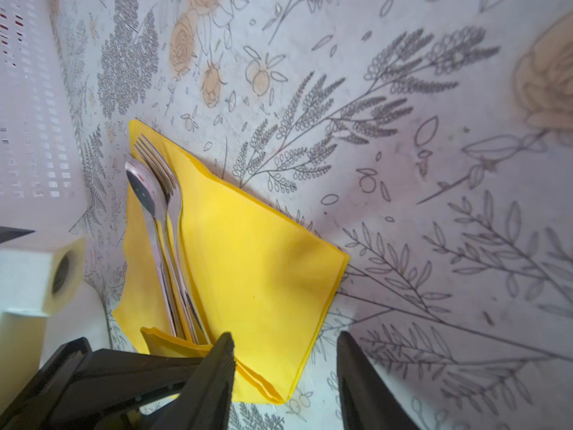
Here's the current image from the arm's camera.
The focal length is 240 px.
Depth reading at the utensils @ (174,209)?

Around 17.0 centimeters.

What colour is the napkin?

The napkin is yellow.

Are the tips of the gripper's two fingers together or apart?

The tips of the two fingers are apart.

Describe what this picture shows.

A black gripper reaches over a napkin with a fork and a spoon lying on it, on a surface printed with flowers and leaves, with a perforated basket at the edge of the view.

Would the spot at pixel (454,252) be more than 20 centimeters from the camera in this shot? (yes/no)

no

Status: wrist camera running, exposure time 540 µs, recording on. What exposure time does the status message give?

540 µs

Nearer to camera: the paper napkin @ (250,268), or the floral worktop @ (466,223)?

The floral worktop, it seems.

